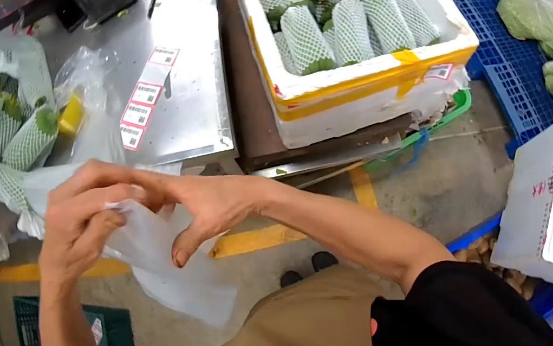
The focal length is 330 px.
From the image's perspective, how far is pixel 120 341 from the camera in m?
1.225

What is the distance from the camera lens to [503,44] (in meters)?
1.392

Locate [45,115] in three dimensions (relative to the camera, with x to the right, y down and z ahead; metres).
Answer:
(-0.509, -0.101, 0.591)

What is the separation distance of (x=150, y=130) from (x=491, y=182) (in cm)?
146.0

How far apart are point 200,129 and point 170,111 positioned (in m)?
0.096

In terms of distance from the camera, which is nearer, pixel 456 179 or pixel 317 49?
pixel 317 49

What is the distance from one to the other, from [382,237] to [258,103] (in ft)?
2.079

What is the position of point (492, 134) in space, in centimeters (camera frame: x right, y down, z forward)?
(107.3, -16.9, 141.2)

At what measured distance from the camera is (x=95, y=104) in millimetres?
666

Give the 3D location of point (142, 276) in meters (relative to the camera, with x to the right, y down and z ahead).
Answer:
(-0.279, 0.218, 0.629)

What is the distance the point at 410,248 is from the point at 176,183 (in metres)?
0.255

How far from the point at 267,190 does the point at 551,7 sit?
6.526 feet

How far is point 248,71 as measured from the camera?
0.928 meters

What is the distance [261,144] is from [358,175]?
69.2cm

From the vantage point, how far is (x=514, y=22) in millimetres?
1327

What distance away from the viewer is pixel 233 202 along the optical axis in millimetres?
329

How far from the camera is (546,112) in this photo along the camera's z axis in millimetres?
1266

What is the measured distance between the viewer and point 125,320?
1.285 meters

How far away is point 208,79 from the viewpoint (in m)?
0.675
